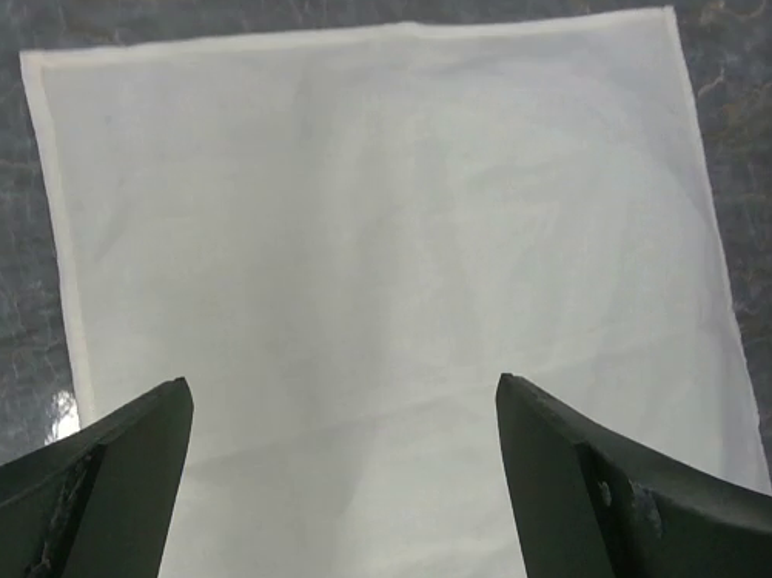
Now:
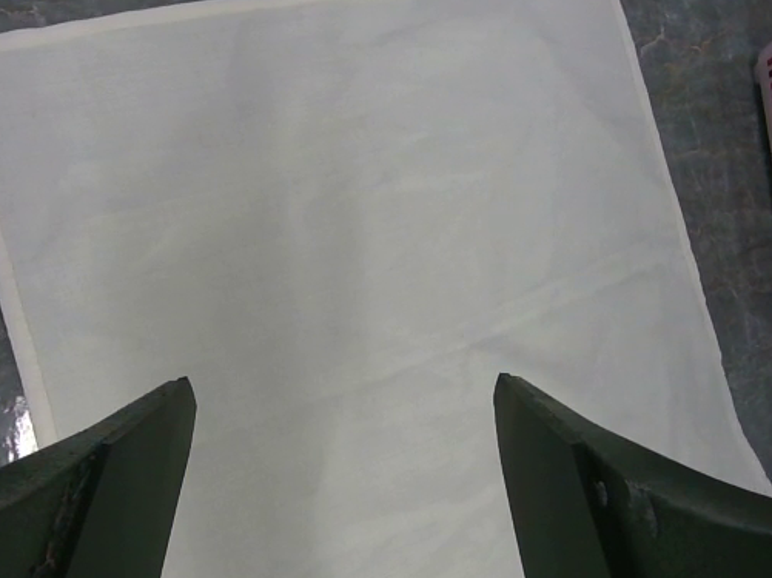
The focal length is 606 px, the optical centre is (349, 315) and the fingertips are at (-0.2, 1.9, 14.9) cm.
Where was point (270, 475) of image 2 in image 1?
[300, 492]
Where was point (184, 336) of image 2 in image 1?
[228, 347]
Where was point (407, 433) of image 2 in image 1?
[438, 463]
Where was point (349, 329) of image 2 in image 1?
[388, 352]
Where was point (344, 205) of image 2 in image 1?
[396, 232]
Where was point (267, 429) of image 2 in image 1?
[300, 445]
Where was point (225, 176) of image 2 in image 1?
[283, 196]
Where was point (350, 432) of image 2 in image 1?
[381, 456]
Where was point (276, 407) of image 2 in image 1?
[310, 424]
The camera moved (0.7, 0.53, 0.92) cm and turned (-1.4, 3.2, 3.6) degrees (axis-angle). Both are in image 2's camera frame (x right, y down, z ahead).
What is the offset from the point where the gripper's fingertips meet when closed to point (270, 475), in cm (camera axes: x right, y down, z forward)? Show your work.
Match in image 1: (300, 492)
Lens distortion: small
Without the rotation = (300, 492) rotated by (1.4, -3.2, -3.6) degrees = (277, 481)
Disparity in x = 277 − 270 = 7 px, too small to triangulate
Depth ≈ 35.0 cm
Right of the camera = (x − centre x) × depth ÷ focal length = (270 − 349) × 35.0 ÷ 606 = -4.6 cm
Down from the camera = (y − centre y) × depth ÷ focal length = (475 − 315) × 35.0 ÷ 606 = 9.2 cm
Offset = (right, down, depth) − fingertips = (-4.6, 9.2, 35.0) − (-0.2, 1.9, 14.9) = (-4.4, 7.3, 20.1) cm
Is that point where the fingertips would close? no
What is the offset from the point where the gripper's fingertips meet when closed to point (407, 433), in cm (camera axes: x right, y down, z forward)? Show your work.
Match in image 1: (438, 463)
Lens distortion: small
Without the rotation = (438, 463) rotated by (1.4, -3.2, -3.6) degrees = (412, 442)
Disparity in y = 442 − 433 = 9 px, too small to triangulate
Depth ≈ 38.4 cm
Right of the camera = (x − centre x) × depth ÷ focal length = (407 − 349) × 38.4 ÷ 606 = 3.7 cm
Down from the camera = (y − centre y) × depth ÷ focal length = (433 − 315) × 38.4 ÷ 606 = 7.5 cm
Offset = (right, down, depth) − fingertips = (3.7, 7.5, 38.4) − (-0.2, 1.9, 14.9) = (3.9, 5.6, 23.5) cm
Is that point where the fingertips would close? no
